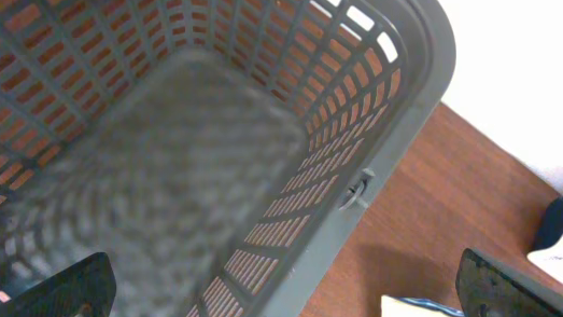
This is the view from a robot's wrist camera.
What's the distance from my viewpoint to the spot at pixel (54, 192)? A rough figure will do.

410 mm

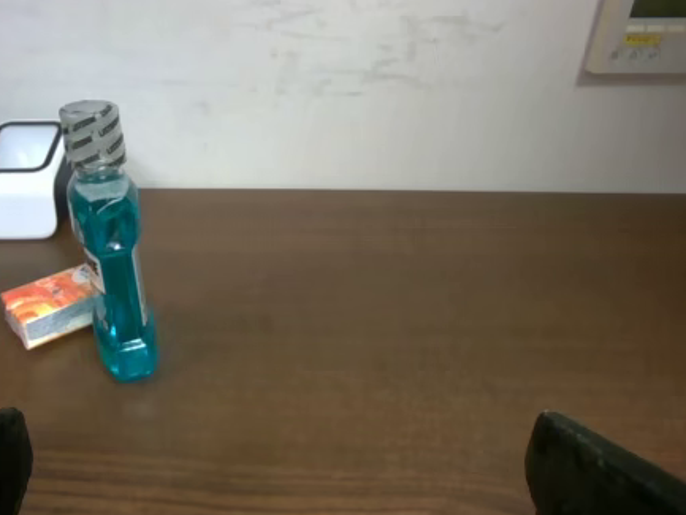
What's the distance from my viewpoint to the spot at pixel (613, 373)? A rough figure will do.

379 mm

